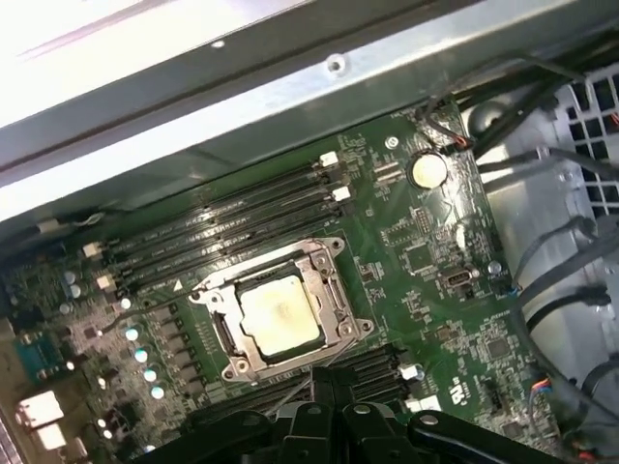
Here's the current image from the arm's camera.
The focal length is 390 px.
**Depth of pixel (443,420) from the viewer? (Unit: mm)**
Looks like 107 mm.

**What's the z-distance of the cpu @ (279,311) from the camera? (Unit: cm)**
The cpu @ (279,311) sits about 23.7 cm away.

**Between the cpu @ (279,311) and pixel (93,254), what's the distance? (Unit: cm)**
11.7 cm

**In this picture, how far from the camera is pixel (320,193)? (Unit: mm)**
Around 233 mm.

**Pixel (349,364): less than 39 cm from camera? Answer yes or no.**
Yes

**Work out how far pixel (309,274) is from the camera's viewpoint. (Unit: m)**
It's roughly 0.236 m from the lens.

